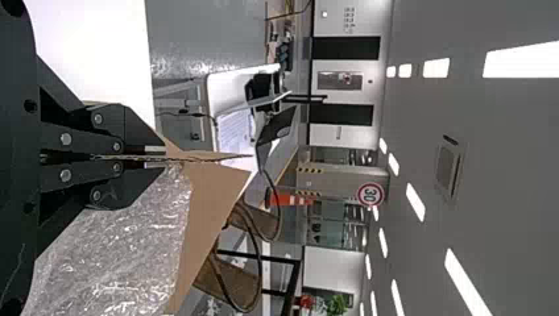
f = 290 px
Looking at the spot at (235, 296) and the spot at (260, 62), the one further back is the spot at (260, 62).
The distance between the lens and the spot at (371, 194) is 5.0 metres.
The picture puts the spot at (414, 140) at a depth of 5.4 metres.
From the camera's viewpoint, the farther of the spot at (251, 29) and the spot at (324, 148) is the spot at (324, 148).
Measured point to point, the spot at (235, 296) and the spot at (260, 62) are 3.2 metres apart.
The picture puts the spot at (414, 115) at a depth of 5.5 metres.
